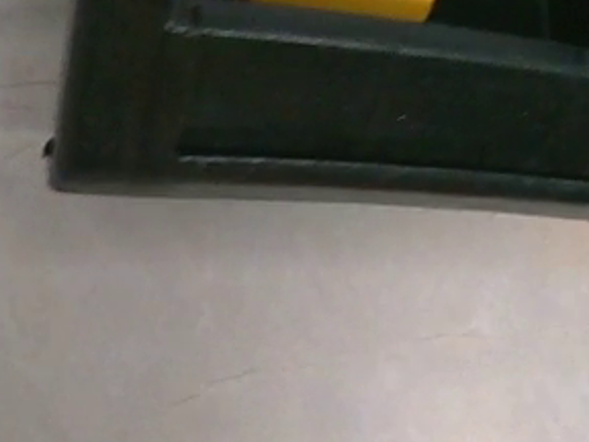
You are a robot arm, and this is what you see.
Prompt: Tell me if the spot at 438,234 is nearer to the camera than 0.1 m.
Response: no

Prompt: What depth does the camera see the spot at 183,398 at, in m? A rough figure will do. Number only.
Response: 0.13

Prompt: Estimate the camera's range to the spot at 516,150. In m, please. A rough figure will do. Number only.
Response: 0.12

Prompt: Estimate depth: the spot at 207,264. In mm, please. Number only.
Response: 141

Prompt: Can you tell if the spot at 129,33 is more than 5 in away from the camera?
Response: no

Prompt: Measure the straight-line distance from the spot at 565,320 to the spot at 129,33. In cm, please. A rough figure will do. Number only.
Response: 12

